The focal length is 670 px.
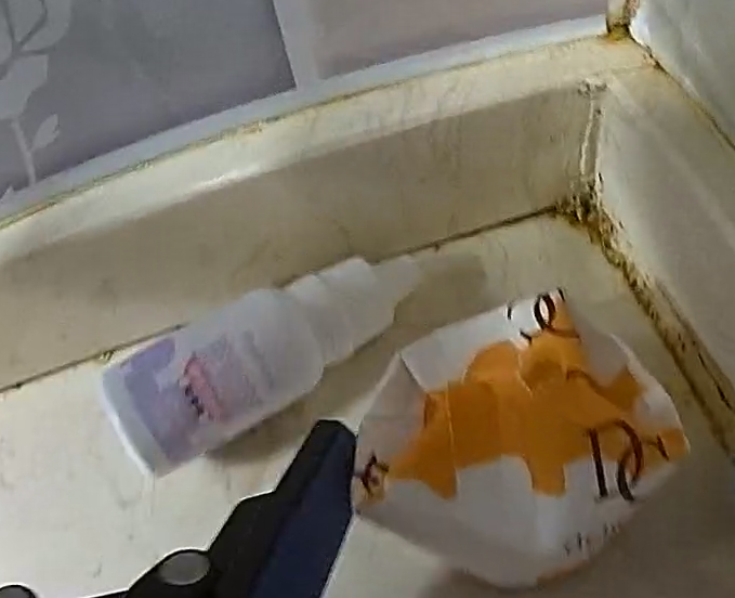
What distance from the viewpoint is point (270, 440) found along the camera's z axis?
14.9 centimetres

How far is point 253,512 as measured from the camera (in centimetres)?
10.3

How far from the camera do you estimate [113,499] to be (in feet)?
0.49

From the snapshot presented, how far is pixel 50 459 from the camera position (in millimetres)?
159

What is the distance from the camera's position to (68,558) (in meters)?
0.14

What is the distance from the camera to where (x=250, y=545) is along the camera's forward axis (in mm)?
93

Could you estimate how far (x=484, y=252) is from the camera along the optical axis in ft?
0.53

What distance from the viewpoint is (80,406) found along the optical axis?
16.5 centimetres
